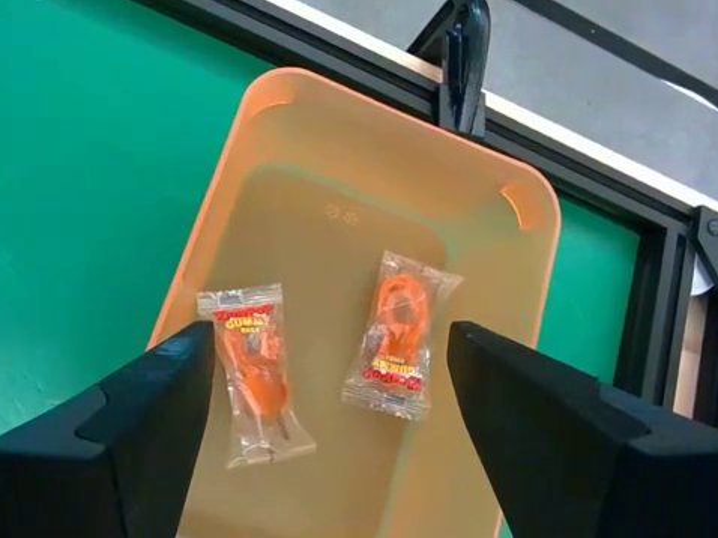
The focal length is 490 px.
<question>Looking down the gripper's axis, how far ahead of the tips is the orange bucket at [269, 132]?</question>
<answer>About 119 millimeters</answer>
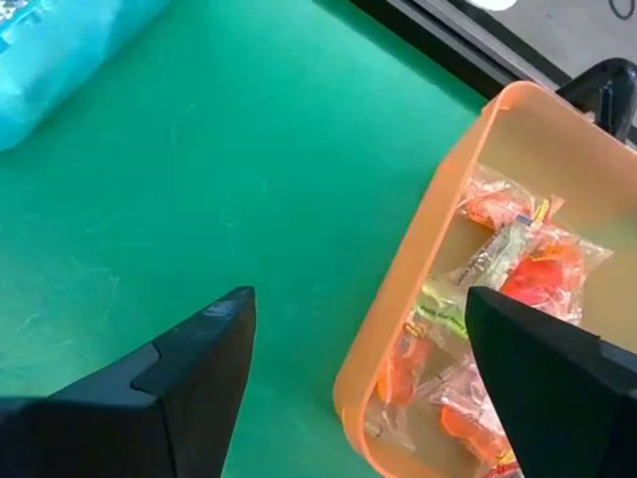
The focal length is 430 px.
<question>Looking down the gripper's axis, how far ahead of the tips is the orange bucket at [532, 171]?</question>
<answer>About 154 millimeters</answer>
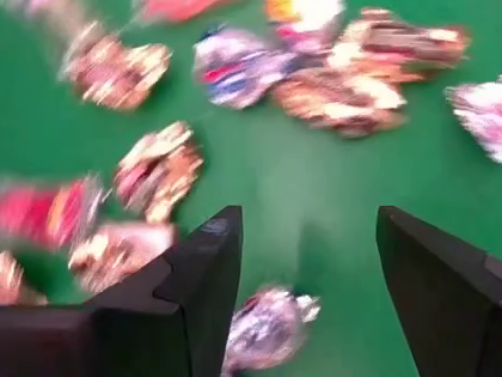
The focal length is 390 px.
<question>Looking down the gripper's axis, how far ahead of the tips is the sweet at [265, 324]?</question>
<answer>About 17 millimeters</answer>
